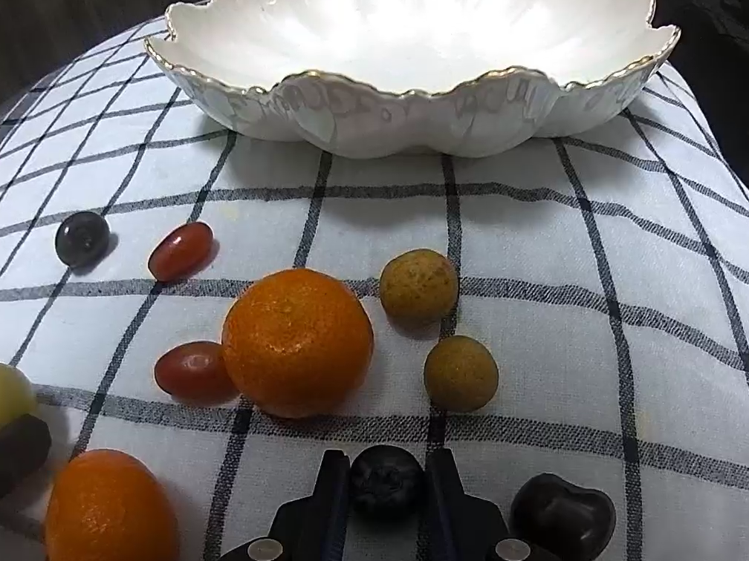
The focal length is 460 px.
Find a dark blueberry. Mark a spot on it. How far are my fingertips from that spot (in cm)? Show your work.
Where the fingertips would meet: pixel (388, 466), depth ≈ 12.9 cm
Dark blueberry: pixel (385, 485), depth ≈ 11.5 cm
Ahead = object depth - fingertip depth = 11.5 - 12.9 = -1.4 cm
Right of the fingertips ≈ -0.1 cm
Down from the fingertips ≈ 0.1 cm
Distance = √(ahead² + right² + down²) = √((-1.4)² + (-0.1)² + 0.1²) = 1.4 cm
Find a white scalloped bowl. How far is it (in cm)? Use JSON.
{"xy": [416, 115], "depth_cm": 14.4}
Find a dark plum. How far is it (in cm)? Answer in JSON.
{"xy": [81, 237], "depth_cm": 17.6}
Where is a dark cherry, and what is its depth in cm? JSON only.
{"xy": [562, 519], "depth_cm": 10.3}
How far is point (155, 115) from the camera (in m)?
0.254
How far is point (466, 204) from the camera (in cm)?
18.9
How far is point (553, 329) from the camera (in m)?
0.153
